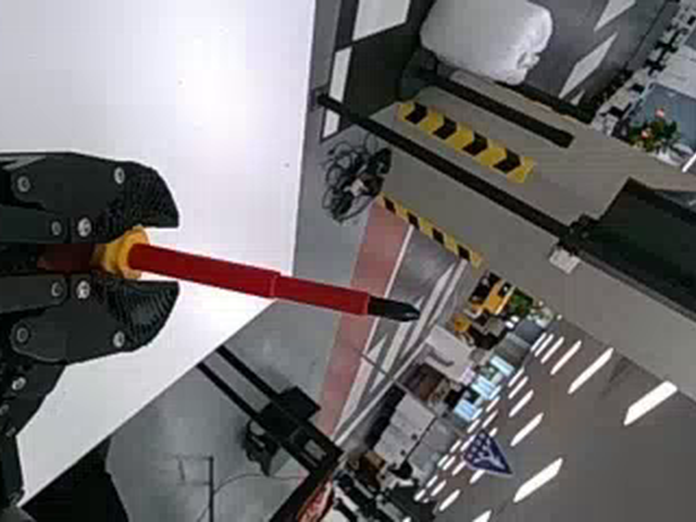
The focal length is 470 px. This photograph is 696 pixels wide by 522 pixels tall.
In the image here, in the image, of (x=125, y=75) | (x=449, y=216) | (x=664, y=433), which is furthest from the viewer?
(x=664, y=433)

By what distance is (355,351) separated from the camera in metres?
5.303

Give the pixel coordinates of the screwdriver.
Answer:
(220, 272)

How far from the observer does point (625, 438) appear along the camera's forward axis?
15.229ft

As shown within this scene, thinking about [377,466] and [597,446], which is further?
[377,466]

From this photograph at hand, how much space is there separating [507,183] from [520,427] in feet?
21.004

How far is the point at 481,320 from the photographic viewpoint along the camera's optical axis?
34.126 ft

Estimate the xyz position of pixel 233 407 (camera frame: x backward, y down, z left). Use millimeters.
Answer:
(-3225, 1016, 792)

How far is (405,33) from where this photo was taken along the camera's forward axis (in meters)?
2.262

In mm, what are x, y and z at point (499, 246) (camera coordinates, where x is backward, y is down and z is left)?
(-2664, -79, -835)

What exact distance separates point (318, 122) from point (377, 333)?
3.910 metres

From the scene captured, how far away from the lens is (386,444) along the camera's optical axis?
9.925 m

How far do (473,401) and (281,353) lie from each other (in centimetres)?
803.3

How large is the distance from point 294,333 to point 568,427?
4.345 m

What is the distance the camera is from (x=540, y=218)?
1.640 meters

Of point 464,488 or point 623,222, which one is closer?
point 623,222

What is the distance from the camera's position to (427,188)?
9.078 ft

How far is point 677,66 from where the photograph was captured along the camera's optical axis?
10.470 metres
